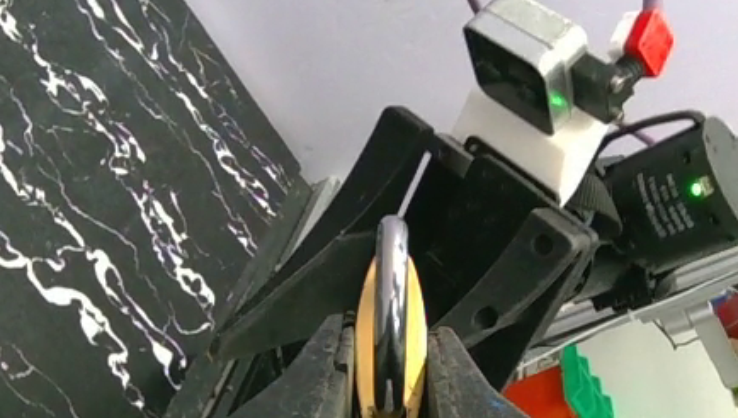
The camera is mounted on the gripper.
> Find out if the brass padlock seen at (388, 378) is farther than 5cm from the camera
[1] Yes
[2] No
[1]
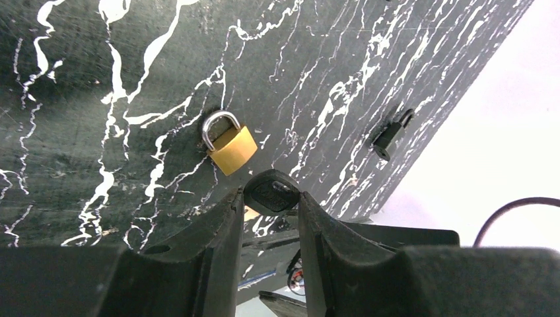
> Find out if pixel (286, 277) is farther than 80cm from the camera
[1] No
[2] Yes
[1]
